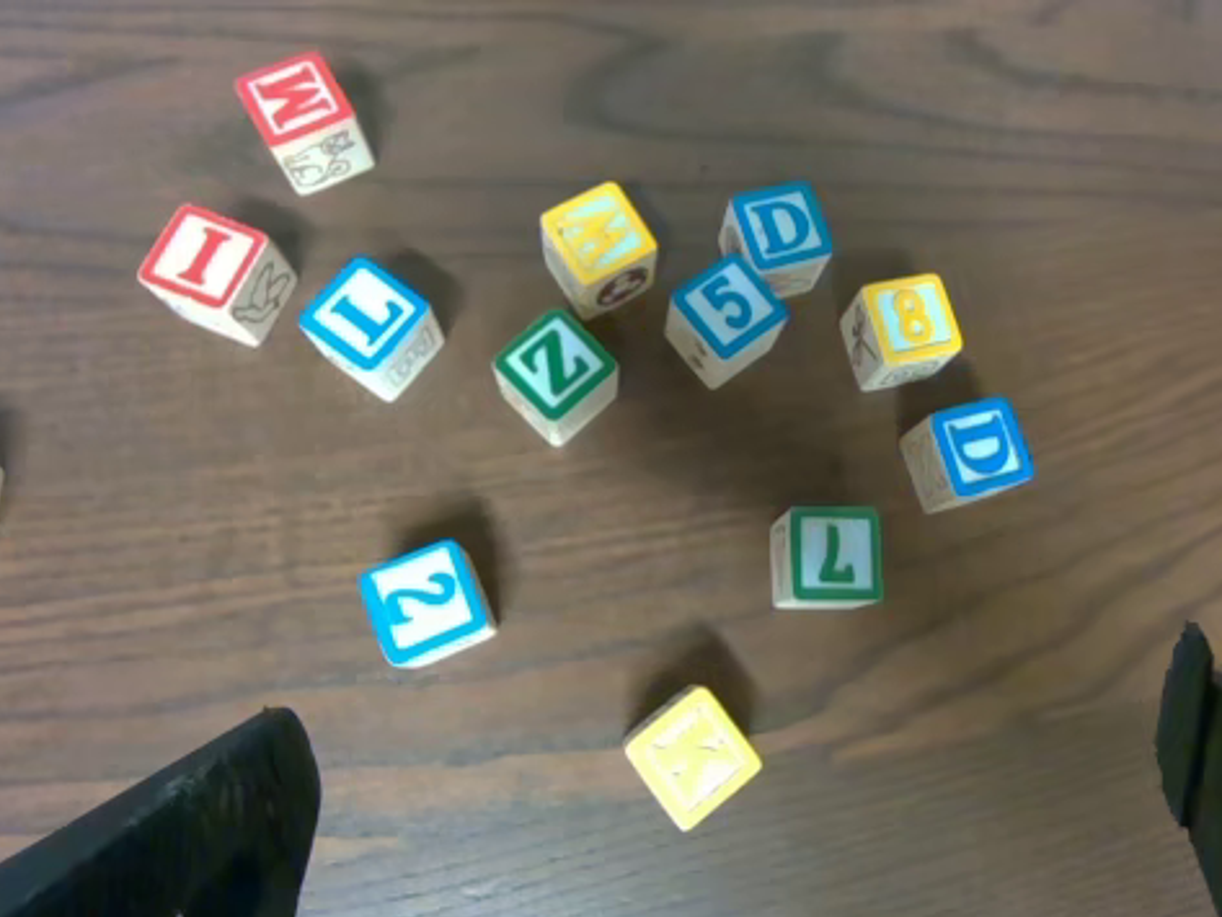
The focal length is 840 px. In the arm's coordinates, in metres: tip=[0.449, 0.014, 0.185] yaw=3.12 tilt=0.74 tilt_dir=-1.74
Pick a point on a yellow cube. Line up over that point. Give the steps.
Yellow cube: pixel (691, 752)
Where the gripper would land: (646, 741)
Gap right in the picture ≈ 0.014 m
Gap up in the picture ≈ -0.003 m
Picture right, in the arm's axes = (cos(yaw), sin(yaw)) = (cos(3.12), sin(3.12)) = (-1.000, 0.022)
Picture up, in the arm's axes = (-sin(yaw), cos(yaw)) = (-0.022, -1.000)
Move = gap right × picture right + gap up × picture up = 0.014 × (-1.000, 0.022) + (-0.003) × (-0.022, -1.000) = (-0.014, 0.003) m
New position = tip + move = (0.449, 0.014) + (-0.014, 0.003) = (0.435, 0.017) m
Length of the move = √((-0.014)² + 0.003²) = 0.014 m
Lined up before the move (within 0.02 m)? 0.014 < 0.02, so yes
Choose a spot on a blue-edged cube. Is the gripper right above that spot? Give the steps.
Blue-edged cube: pixel (422, 590)
Where the gripper would land: (646, 741)
Gap right in the picture ≈ -0.068 m
Gap up in the picture ≈ 0.043 m
Picture right, in the arm's axes = (cos(yaw), sin(yaw)) = (cos(3.12), sin(3.12)) = (-1.000, 0.022)
Picture up, in the arm's axes = (-sin(yaw), cos(yaw)) = (-0.022, -1.000)
Move = gap right × picture right + gap up × picture up = -0.068 × (-1.000, 0.022) + 0.043 × (-0.022, -1.000) = (0.067, -0.044) m
New position = tip + move = (0.449, 0.014) + (0.067, -0.044) = (0.516, -0.030) m
Length of the move = √(0.067² + (-0.044)²) = 0.080 m
Lined up (within 0.02 m)? 0.080 ≥ 0.02, so no
